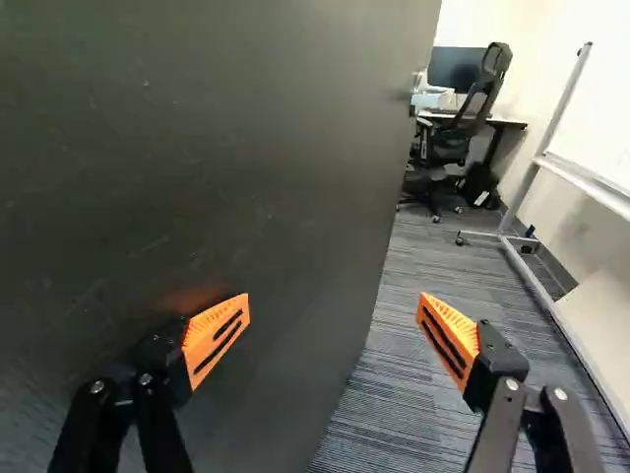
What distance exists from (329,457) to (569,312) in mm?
1355

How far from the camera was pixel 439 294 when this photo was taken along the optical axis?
140.6cm

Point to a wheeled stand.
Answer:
[536, 168]

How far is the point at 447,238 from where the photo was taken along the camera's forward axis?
1.908m

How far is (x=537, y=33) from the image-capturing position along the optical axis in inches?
80.03

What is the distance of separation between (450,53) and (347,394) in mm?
2823

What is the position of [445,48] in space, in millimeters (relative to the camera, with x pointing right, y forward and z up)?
(1107, 2085, 1788)

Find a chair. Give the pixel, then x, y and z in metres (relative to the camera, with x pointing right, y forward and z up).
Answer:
(464,123), at (1.073, 1.769, 0.938)

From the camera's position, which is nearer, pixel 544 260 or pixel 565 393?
pixel 565 393

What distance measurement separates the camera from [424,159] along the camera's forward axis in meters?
1.961

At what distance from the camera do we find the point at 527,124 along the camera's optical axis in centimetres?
207.4

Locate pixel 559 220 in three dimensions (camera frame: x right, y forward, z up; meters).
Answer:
(1.624, 1.579, 0.186)

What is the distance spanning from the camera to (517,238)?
1.741m

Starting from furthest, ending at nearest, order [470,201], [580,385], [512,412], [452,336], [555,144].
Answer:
1. [470,201]
2. [555,144]
3. [580,385]
4. [452,336]
5. [512,412]

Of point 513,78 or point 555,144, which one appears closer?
point 555,144

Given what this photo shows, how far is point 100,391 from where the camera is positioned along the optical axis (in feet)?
0.333

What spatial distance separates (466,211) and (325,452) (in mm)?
2358

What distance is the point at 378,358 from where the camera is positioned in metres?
1.069

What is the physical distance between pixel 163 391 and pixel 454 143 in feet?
7.595
